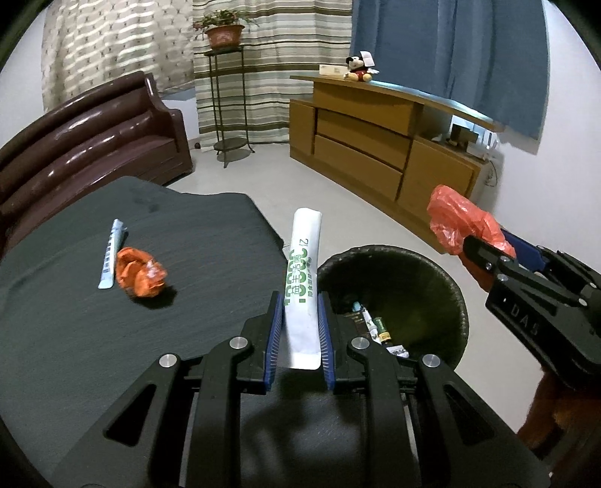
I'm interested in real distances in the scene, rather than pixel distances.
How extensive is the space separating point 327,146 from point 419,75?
2.653 feet

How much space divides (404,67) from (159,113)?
5.981 feet

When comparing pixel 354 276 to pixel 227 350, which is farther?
pixel 354 276

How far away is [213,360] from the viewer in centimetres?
6.5

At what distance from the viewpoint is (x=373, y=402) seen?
0.162 ft

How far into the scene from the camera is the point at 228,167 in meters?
1.69

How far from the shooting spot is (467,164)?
720 millimetres

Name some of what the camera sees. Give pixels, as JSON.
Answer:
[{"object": "bench", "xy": [112, 338]}]

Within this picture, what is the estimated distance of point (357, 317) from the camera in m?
0.37

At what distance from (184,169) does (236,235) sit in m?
1.67

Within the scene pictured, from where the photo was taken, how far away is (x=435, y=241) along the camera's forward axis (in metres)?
1.03

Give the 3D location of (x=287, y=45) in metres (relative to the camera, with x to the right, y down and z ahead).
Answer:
(-0.119, -1.600, 1.370)

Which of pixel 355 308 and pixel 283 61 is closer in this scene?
pixel 355 308

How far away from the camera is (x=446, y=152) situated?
778 mm

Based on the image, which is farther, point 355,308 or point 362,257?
point 355,308

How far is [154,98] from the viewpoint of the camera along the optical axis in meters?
1.39

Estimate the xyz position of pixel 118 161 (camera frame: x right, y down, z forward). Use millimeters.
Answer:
(-1269, -562, 1162)

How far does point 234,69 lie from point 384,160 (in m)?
1.43
